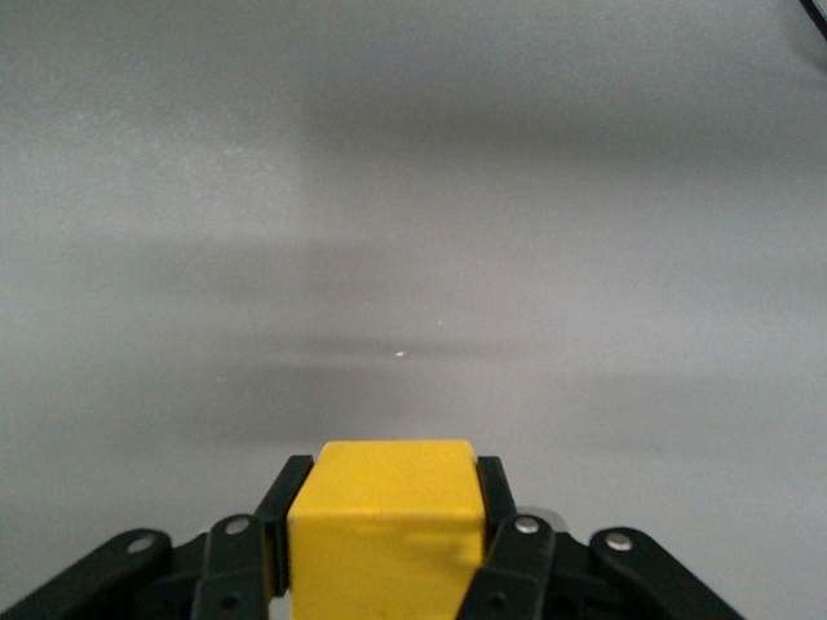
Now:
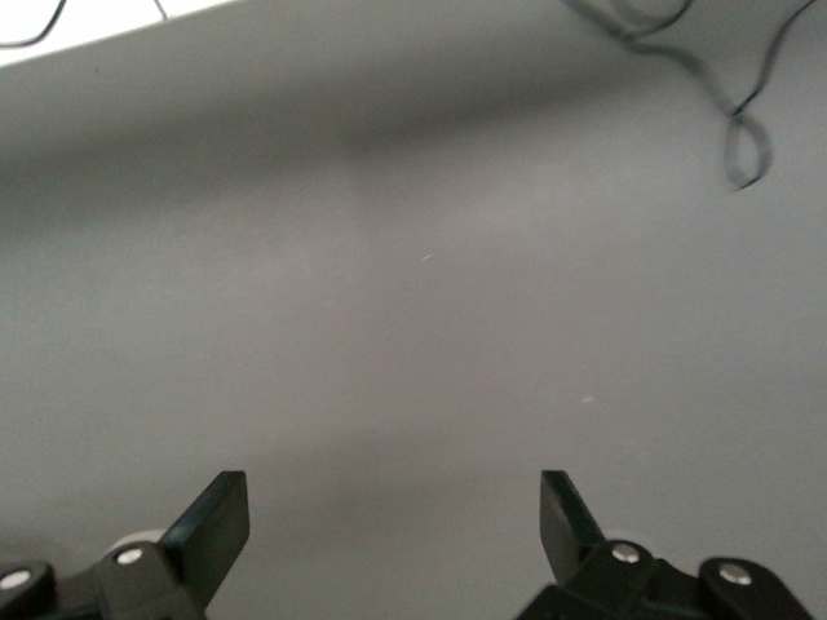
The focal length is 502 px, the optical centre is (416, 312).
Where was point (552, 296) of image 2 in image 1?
[582, 461]
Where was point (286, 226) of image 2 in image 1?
[177, 237]
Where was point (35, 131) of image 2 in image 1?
out of view
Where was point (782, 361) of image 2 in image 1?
out of view
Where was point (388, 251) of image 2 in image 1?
[347, 327]
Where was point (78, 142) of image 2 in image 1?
out of view
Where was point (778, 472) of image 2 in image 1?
out of view
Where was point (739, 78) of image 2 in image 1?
out of view
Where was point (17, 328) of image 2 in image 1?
out of view
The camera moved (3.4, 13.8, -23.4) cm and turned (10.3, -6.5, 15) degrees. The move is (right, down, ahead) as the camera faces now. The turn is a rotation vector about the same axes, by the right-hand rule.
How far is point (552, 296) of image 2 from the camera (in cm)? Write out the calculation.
In image 1: (582, 461)
Lens distortion: small
With the camera's turn undone = (582, 461) rotated by (-10.3, 6.5, -15) degrees = (712, 512)
Shift in y = 512 - 296 = 216 px
Pixels from centre = 512 - 312 = 200 px
Depth = (focal length * move down - pixels from centre * move ahead) / shift = (502 * 13.8 - 200 * (-23.4)) / 216 = (6927.6 - (-4680)) / 216 = 11607.6 / 216 = 53.7 cm
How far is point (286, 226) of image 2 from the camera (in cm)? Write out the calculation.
In image 1: (177, 237)
Lens distortion: small
With the camera's turn undone = (177, 237) rotated by (-10.3, 6.5, -15) degrees = (244, 382)
Shift in y = 382 - 226 = 156 px
Pixels from centre = 382 - 312 = 70 px
Depth = (focal length * move down - pixels from centre * move ahead) / shift = (502 * 13.8 - 70 * (-23.4)) / 156 = (6927.6 - (-1638)) / 156 = 8565.6 / 156 = 54.9 cm
